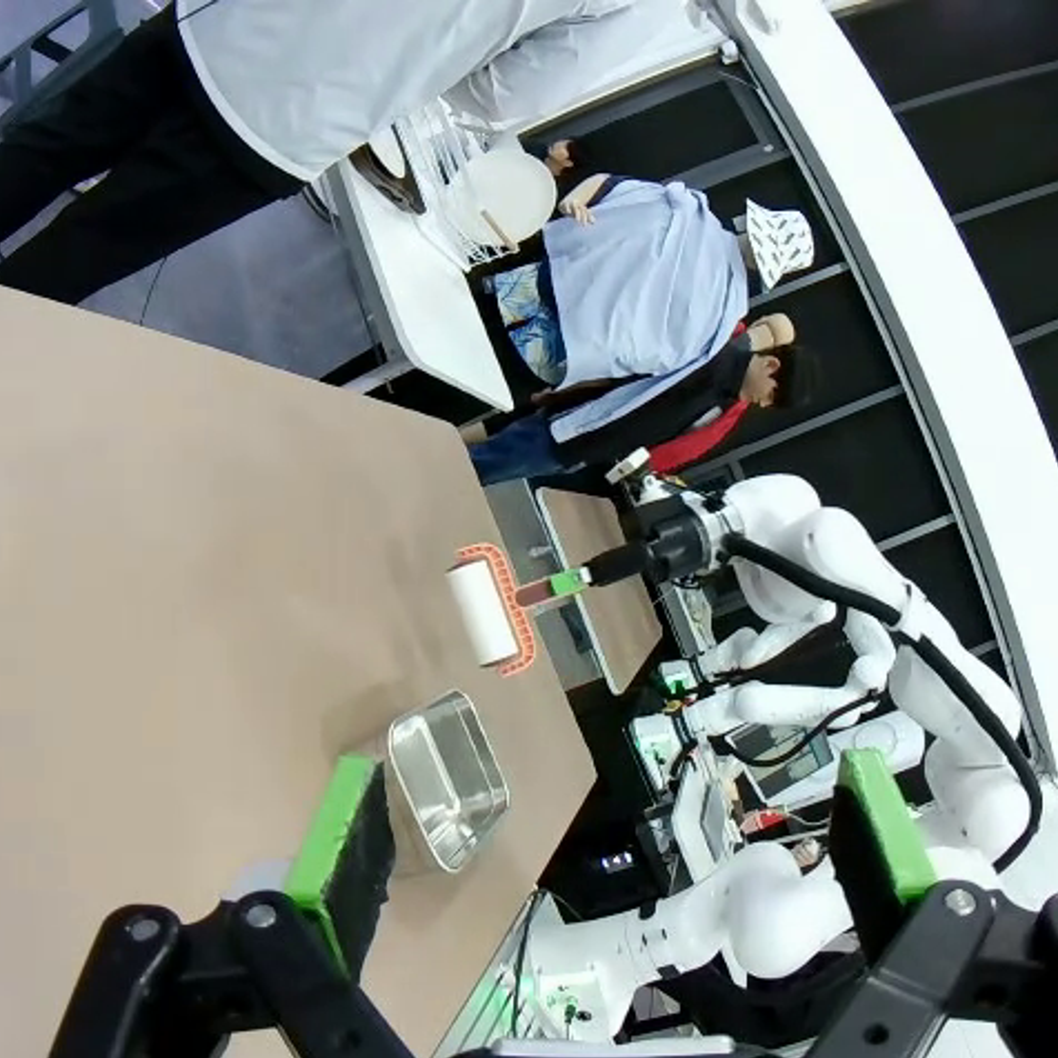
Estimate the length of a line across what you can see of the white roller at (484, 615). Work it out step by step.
True size ~ 10.0 cm
Edge pixels: (466, 566), (502, 661)
Apparent size = sqrt((502 - 466)**2 + (661 - 566)**2) = 102 px
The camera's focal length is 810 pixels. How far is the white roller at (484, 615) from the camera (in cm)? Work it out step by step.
Depth = focal length * true size / apparent size = 810 * 10.0 / 102 = 79.4 cm
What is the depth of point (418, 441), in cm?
103.3
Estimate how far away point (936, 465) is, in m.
4.15
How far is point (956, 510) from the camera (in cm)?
410.3
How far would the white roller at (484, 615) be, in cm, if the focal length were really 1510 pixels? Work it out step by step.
Depth = focal length * true size / apparent size = 1510 * 10.0 / 102 = 148.0 cm
